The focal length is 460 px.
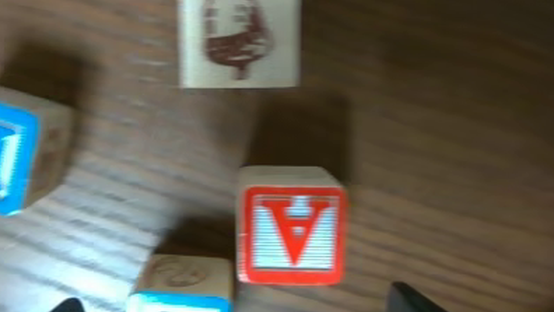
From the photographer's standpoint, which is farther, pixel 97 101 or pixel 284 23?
pixel 97 101

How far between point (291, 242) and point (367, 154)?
0.155 feet

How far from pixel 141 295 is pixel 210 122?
0.195 ft

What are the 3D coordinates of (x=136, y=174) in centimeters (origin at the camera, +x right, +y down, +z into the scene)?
(-4.8, 0.6, 15.1)

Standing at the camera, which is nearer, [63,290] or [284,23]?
[284,23]

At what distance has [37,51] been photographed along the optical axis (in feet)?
0.46

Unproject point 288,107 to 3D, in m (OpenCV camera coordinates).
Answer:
(0.003, -0.016, 0.153)

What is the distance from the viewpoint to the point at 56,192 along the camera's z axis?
0.490 feet

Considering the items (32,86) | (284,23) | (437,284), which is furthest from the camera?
(437,284)

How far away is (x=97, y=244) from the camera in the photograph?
0.504 ft

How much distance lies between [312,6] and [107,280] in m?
0.12

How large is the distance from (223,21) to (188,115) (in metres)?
0.04

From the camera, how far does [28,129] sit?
0.12 meters

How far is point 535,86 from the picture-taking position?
0.16 metres

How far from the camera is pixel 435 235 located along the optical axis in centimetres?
16.6

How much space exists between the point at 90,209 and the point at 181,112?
4.7cm

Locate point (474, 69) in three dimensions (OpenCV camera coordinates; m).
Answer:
(0.064, -0.028, 0.158)

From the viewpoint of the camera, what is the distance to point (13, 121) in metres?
0.12

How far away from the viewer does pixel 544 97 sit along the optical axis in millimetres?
162

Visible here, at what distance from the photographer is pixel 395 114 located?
15.7cm

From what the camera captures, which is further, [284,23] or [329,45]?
[329,45]

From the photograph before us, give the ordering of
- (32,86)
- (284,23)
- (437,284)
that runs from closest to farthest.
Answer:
(284,23) < (32,86) < (437,284)

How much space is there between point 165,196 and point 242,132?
0.04 meters
